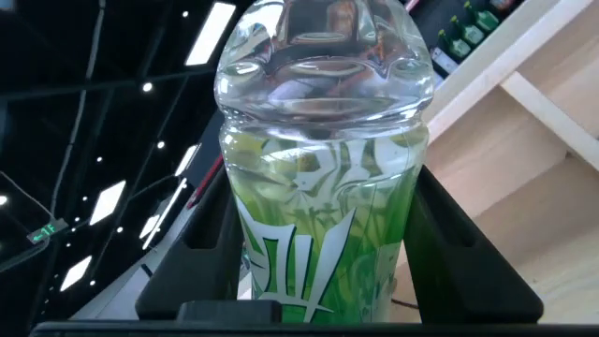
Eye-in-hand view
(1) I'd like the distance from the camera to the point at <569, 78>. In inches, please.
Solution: 13.6 inches.
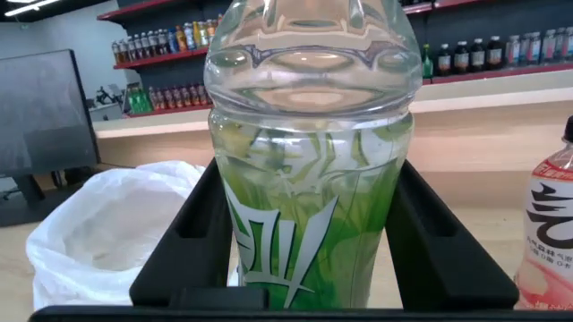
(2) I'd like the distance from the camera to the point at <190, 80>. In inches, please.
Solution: 92.8 inches.
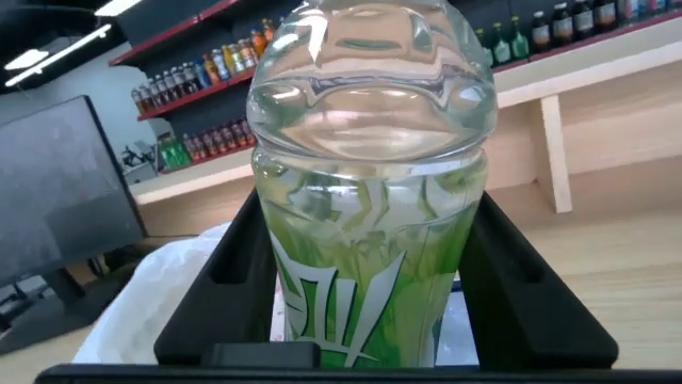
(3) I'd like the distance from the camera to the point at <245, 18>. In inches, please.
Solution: 77.4 inches.
